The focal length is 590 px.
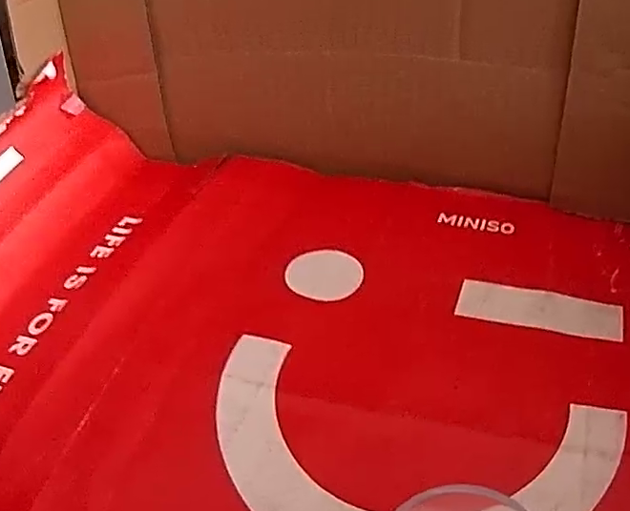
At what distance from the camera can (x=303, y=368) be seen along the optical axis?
19.9 cm

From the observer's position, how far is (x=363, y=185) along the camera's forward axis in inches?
11.53

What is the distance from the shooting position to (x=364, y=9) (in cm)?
24.8

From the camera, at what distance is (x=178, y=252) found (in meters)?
0.26

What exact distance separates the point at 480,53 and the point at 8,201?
0.24 meters

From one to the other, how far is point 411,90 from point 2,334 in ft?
0.70

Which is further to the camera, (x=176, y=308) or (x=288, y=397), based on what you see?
(x=176, y=308)

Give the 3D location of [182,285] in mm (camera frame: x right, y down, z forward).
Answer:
(-56, 11, 242)

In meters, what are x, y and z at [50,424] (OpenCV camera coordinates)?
(-0.099, 0.054, 0.192)

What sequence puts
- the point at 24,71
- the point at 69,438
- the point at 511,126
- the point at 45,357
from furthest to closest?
the point at 24,71 → the point at 511,126 → the point at 45,357 → the point at 69,438

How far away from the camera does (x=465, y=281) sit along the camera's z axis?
229mm

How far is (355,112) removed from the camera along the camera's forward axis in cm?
28.1

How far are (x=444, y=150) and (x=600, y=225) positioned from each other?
0.08 metres

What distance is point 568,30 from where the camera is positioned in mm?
216

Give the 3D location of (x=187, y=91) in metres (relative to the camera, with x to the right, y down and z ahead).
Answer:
(-0.073, -0.092, 0.310)

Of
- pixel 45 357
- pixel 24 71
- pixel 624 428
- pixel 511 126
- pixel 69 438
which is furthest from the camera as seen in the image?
pixel 24 71

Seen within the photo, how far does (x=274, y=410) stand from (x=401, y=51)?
165 mm

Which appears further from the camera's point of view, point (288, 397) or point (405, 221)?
point (405, 221)

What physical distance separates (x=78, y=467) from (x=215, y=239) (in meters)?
0.12

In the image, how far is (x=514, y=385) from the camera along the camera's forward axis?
18.3 cm

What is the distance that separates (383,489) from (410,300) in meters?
0.09

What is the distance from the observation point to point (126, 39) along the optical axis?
0.995ft

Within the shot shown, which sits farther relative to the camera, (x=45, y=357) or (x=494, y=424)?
(x=45, y=357)
